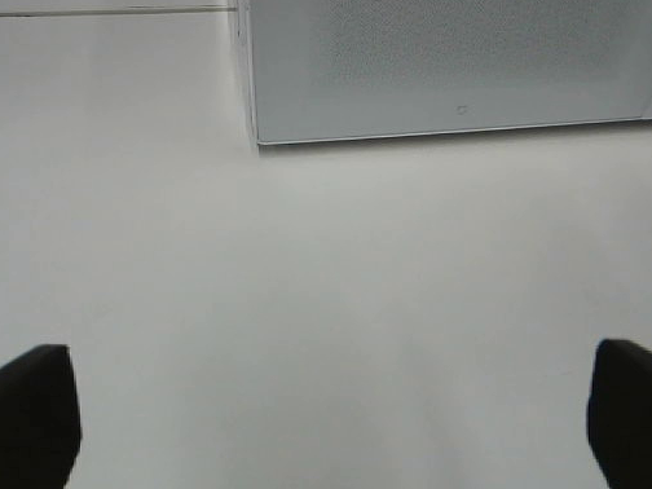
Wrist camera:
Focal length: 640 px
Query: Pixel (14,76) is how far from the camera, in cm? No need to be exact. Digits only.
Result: 60
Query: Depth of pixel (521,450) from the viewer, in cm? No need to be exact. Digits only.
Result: 38
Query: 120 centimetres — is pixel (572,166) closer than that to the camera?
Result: Yes.
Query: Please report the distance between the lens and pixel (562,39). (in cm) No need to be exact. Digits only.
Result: 48
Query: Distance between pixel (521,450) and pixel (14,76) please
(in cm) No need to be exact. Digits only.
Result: 54
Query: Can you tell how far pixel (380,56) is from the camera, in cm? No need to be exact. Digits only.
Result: 47
